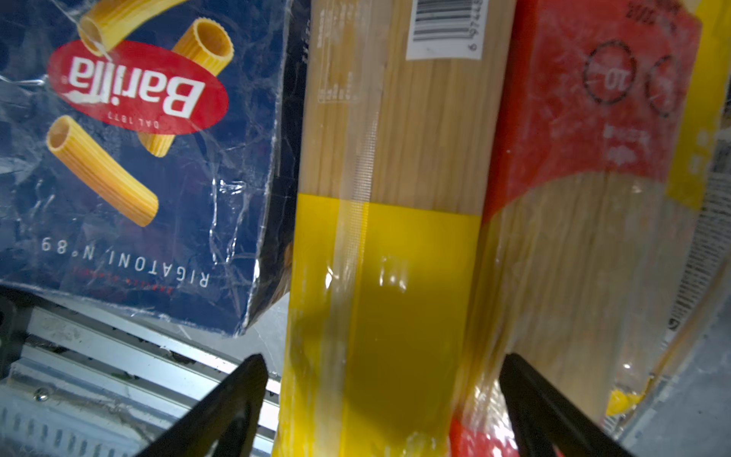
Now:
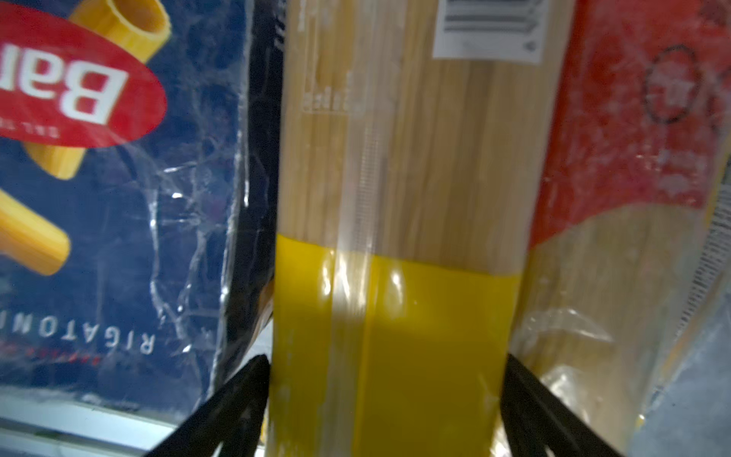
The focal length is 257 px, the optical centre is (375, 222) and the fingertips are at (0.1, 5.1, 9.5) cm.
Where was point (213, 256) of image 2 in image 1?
[254, 213]
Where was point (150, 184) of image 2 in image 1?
[214, 159]
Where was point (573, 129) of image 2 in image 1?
[526, 110]
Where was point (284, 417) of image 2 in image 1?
[298, 334]
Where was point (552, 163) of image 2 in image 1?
[512, 138]
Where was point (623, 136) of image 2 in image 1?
[569, 114]
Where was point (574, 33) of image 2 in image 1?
[519, 36]
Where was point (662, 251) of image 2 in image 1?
[612, 212]
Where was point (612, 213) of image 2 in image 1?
[565, 179]
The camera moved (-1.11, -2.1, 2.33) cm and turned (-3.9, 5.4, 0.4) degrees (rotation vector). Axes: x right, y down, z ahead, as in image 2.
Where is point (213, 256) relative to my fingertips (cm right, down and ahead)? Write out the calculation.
In image 1: (254, 213)
Lens distortion: small
Corrected for the turn = (254, 213) rotated by (3.9, -5.4, -0.4) degrees = (222, 195)
Shift in y = 195 − 256 = -61 px
Pixels from centre = 195 − 222 = -27 px
Depth = (focal length × move down − pixels from centre × move ahead) ÷ shift = (257 × (-2.1) − (-27) × 2.33) ÷ (-61) = (-539.7 − (-62.91)) ÷ (-61) = -476.79 ÷ (-61) = 7.8 cm
Right of the camera = (x − centre x) × depth ÷ focal length = (213 − 375) × 7.8 ÷ 257 = -4.9 cm
Down from the camera = (y − centre y) × depth ÷ focal length = (256 − 222) × 7.8 ÷ 257 = 1.0 cm
Offset = (right, down, depth) − fingertips = (-4.9, 1.0, 7.8) − (0.1, 5.1, 9.5) = (-5.0, -4.1, -1.7) cm
Between the fingers? no
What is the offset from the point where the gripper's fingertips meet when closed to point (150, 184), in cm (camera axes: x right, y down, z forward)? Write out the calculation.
In image 1: (214, 159)
Lens distortion: small, but non-square pixels can throw off triangulation
Depth ≈ 7.7 cm
Right of the camera = (x − centre x) × depth ÷ focal length = (150 − 375) × 7.7 ÷ 257 = -6.7 cm
Down from the camera = (y − centre y) × depth ÷ focal length = (184 − 222) × 7.7 ÷ 257 = -1.1 cm
Offset = (right, down, depth) − fingertips = (-6.7, -1.1, 7.7) − (0.1, 5.1, 9.5) = (-6.8, -6.2, -1.8) cm
Between the fingers? no
